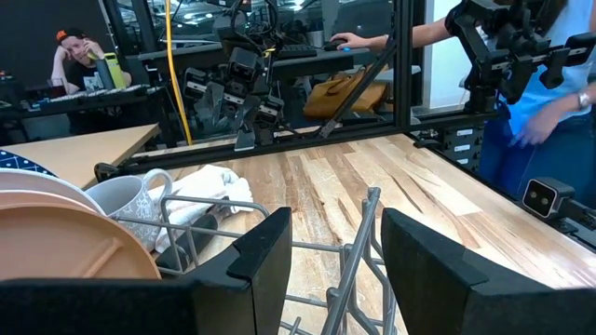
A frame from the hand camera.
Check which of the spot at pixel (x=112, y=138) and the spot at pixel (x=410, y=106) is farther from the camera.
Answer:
the spot at pixel (x=112, y=138)
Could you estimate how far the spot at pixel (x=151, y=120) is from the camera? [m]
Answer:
~2.05m
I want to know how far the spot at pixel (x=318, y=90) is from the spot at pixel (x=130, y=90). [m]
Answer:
~1.16m
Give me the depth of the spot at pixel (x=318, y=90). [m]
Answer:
~1.67m
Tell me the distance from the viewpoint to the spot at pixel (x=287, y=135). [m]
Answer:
~0.84m
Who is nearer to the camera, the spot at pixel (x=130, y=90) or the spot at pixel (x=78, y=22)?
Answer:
the spot at pixel (x=130, y=90)
